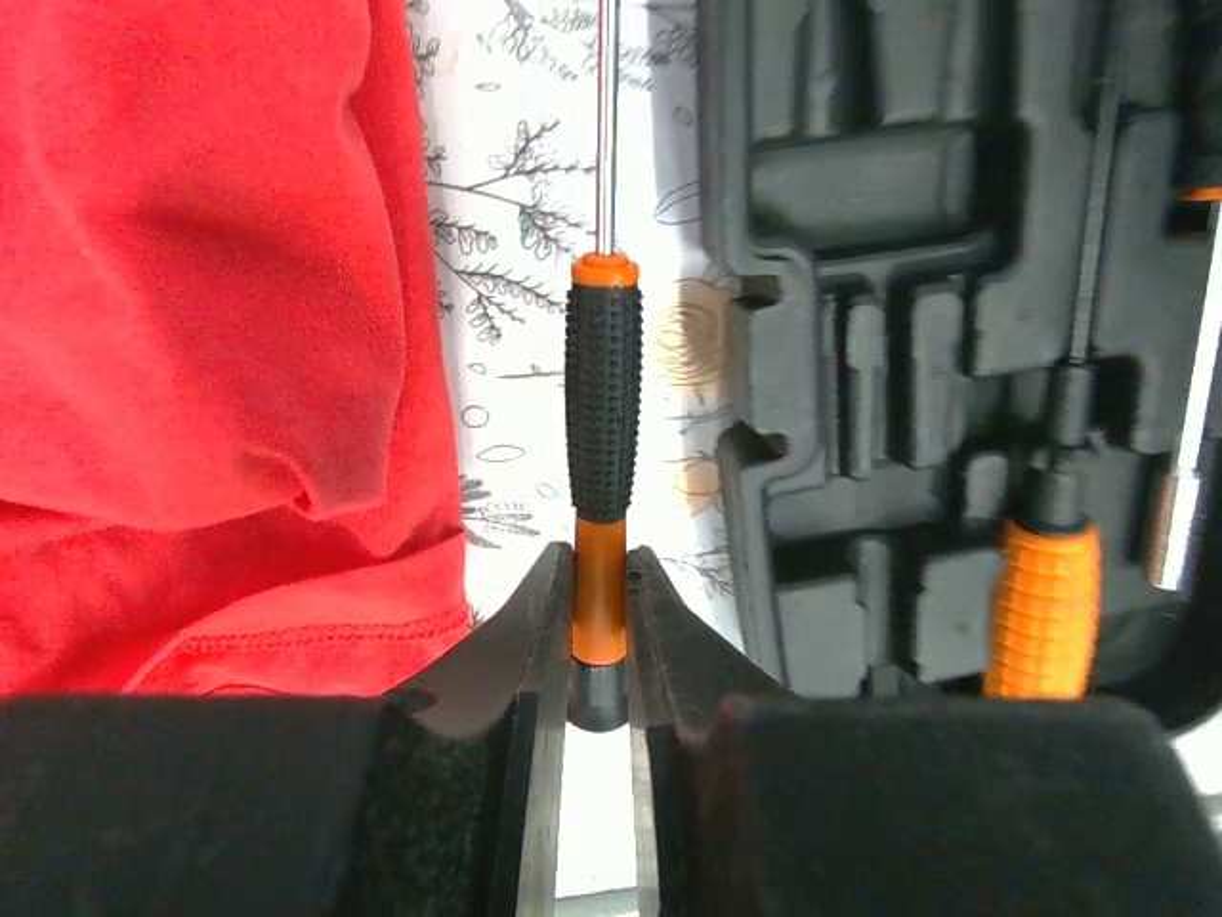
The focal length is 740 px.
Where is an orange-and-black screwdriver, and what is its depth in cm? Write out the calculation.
Location: (604, 297)
Edges: (566, 365), (640, 365)
Span in the image = 640 - 566 = 74 px
Actual span: about 1.2 cm
Depth = focal length * actual span / span in the image = 740 * 1.2 / 74 = 12.0 cm
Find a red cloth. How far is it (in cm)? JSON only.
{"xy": [197, 405], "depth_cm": 11.8}
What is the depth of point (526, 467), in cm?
18.4
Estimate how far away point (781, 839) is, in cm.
3.2
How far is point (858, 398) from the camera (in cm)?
16.3
